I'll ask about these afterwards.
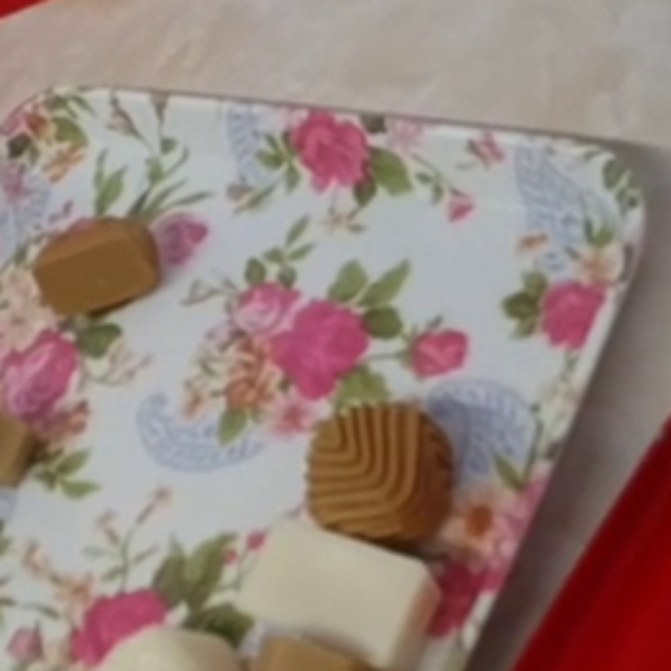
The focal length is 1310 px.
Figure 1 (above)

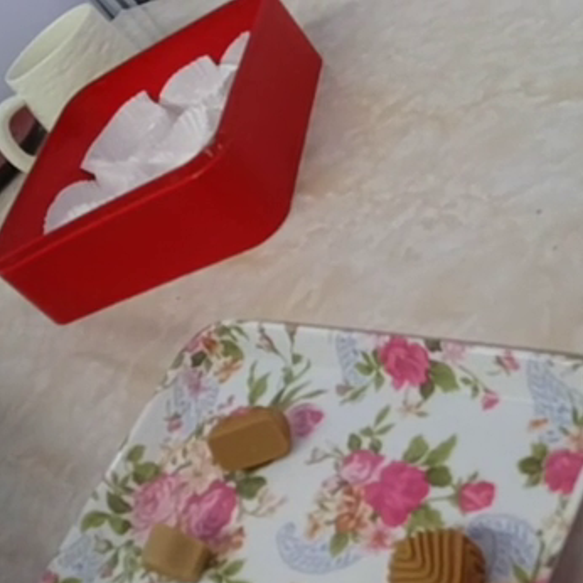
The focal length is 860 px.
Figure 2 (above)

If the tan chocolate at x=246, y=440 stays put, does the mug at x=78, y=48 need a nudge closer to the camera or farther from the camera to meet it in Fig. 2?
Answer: closer
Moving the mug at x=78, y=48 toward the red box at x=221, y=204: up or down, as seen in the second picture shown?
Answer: down
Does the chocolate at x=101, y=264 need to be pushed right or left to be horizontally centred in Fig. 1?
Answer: right
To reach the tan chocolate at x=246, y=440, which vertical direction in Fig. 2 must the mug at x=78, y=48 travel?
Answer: down
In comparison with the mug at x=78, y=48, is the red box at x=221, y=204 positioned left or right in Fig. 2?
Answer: right
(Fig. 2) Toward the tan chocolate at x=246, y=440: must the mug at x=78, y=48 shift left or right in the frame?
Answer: right
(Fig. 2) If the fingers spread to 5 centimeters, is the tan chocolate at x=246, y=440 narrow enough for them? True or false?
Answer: true
